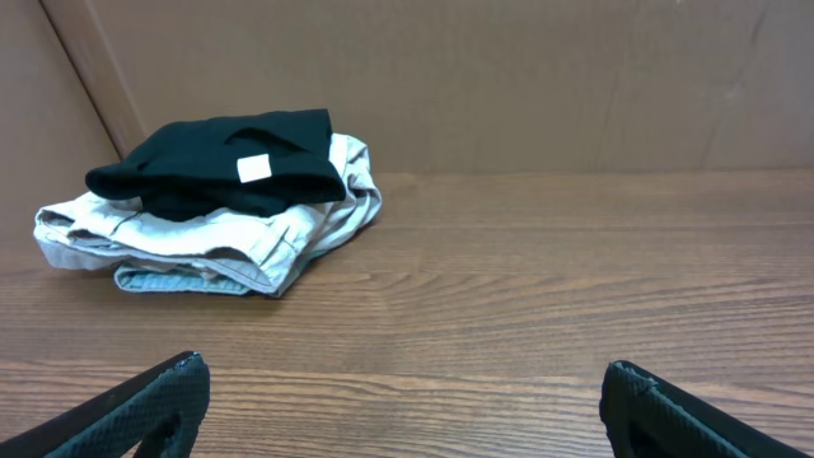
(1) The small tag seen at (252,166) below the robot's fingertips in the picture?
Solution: Nope
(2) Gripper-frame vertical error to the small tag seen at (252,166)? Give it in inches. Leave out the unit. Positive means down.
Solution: 1.4
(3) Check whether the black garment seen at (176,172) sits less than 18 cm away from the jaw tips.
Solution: Nope
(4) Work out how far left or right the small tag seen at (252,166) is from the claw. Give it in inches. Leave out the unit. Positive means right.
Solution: -5.4
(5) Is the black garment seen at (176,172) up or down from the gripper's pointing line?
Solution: down
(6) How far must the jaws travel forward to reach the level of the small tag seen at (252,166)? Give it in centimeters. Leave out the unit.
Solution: 27.5
